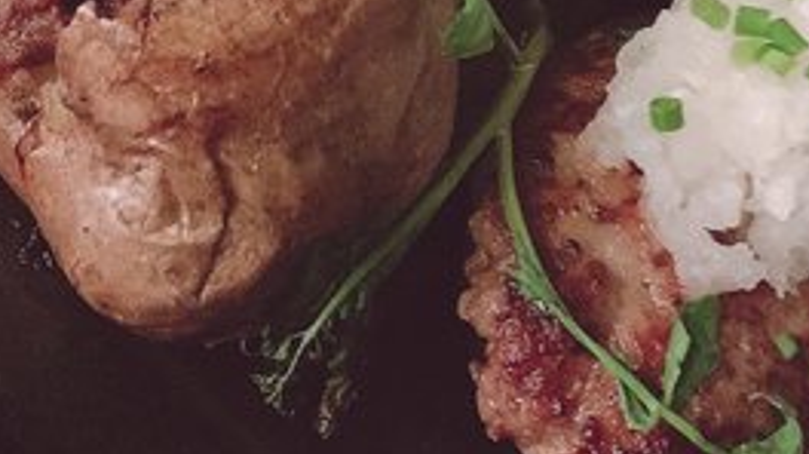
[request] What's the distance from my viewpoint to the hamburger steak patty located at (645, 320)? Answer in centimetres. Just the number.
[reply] 34.9
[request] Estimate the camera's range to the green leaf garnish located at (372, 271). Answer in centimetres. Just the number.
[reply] 34.6
